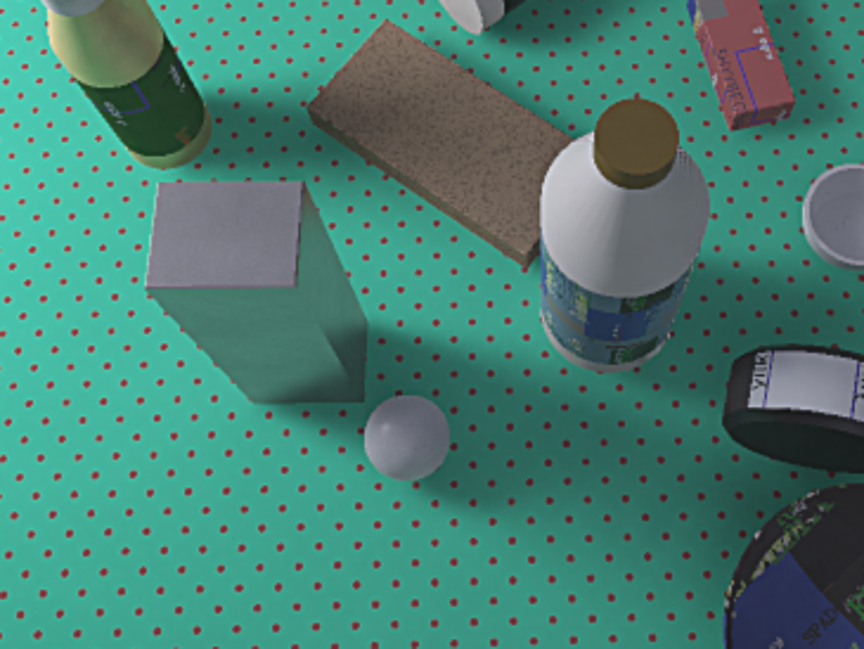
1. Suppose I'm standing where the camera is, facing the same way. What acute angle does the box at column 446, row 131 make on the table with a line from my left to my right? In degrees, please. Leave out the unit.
38
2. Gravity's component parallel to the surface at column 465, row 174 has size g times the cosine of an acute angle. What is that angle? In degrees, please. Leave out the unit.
90
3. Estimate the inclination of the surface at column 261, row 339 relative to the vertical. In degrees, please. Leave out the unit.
0
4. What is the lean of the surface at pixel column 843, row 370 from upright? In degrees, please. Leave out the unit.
89
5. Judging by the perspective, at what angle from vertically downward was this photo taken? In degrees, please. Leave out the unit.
19
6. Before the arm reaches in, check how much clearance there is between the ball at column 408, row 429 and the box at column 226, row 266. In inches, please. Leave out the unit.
0.5
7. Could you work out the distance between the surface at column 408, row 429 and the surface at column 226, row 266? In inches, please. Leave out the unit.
5.5
